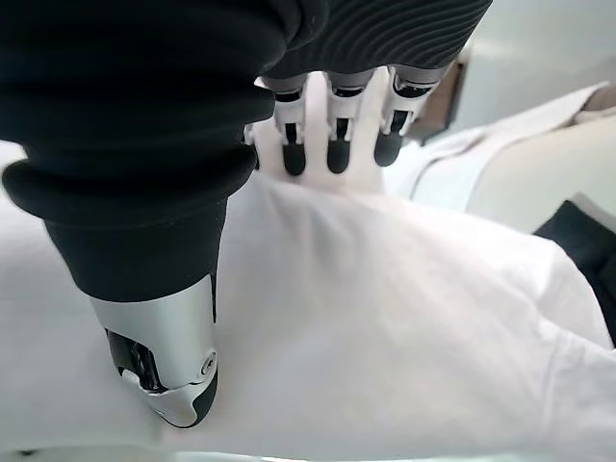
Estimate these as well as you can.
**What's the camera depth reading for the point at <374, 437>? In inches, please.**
3.9

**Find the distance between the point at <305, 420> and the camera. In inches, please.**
4.0

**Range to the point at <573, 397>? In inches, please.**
4.8

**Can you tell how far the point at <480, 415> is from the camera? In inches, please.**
4.3

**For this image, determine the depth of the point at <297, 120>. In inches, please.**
5.8

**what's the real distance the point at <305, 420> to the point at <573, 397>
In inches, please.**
4.3

